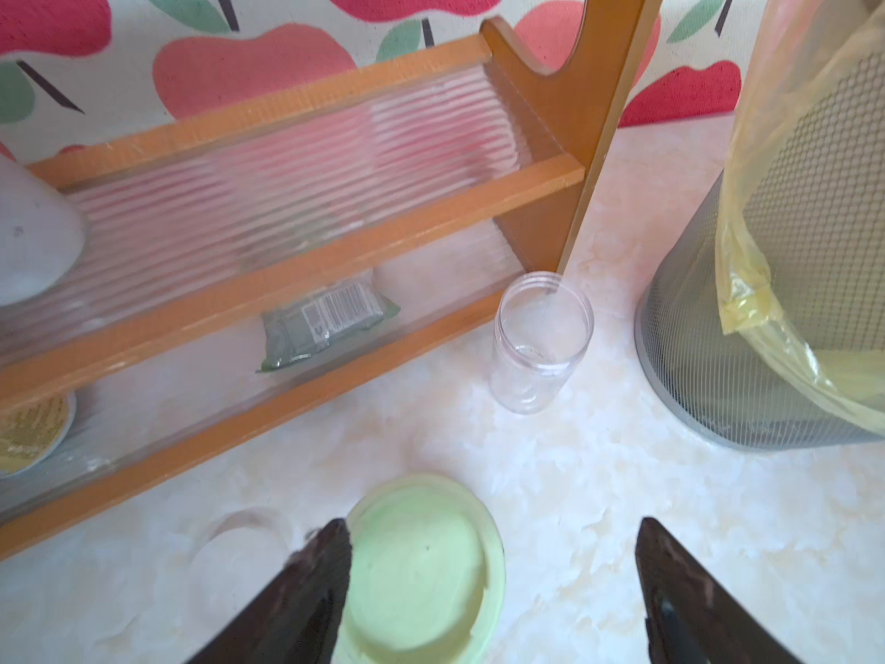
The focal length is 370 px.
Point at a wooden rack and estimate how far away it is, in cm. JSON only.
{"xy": [157, 328], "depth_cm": 17.5}
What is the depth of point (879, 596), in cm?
28.2
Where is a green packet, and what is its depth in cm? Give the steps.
Position in the image: (349, 307)
Edges: (266, 344), (382, 295)
Size in the image = √((382 - 266)² + (344 - 295)²) = 126 px
True size ≈ 10.1 cm
Distance = focal length · true size / size in the image = 370 · 10.1 / 126 = 29.7 cm
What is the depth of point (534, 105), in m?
0.250
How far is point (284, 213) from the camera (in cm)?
21.8
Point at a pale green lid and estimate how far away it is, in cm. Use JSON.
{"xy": [422, 607], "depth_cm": 15.6}
